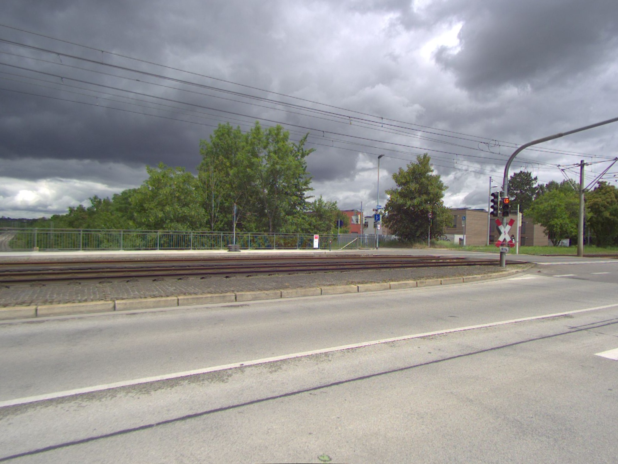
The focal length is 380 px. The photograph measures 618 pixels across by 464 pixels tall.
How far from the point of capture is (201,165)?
117ft

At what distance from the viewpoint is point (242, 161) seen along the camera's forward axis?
98.2 feet

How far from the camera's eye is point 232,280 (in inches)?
393

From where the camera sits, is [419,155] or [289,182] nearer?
[289,182]

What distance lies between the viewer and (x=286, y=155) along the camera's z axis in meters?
30.4

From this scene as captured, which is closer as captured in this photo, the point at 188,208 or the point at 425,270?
the point at 425,270

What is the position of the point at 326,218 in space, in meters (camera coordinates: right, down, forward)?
(1.65, -1.20, 35.17)

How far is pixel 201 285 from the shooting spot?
9.06 m

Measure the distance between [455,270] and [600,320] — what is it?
6642 millimetres

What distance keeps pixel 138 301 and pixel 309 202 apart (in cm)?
2756

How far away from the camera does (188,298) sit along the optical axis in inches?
312

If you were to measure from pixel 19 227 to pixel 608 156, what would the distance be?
39840 mm

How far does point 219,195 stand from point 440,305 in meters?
25.3

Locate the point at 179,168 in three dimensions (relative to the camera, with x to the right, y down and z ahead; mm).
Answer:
(-9618, -4533, 28146)

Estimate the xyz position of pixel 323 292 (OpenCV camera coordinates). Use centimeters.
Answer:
(35, 146, 961)

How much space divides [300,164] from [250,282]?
26399mm

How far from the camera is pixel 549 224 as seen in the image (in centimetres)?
4471

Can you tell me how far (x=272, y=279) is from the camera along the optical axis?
10306mm

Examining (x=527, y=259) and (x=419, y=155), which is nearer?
(x=527, y=259)

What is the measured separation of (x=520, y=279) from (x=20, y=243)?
23.5 metres

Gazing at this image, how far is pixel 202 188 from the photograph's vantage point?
1238 inches

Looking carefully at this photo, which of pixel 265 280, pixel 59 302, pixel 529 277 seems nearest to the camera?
pixel 59 302

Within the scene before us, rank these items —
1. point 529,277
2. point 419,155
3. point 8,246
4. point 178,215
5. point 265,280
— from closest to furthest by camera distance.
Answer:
point 265,280 → point 529,277 → point 8,246 → point 178,215 → point 419,155
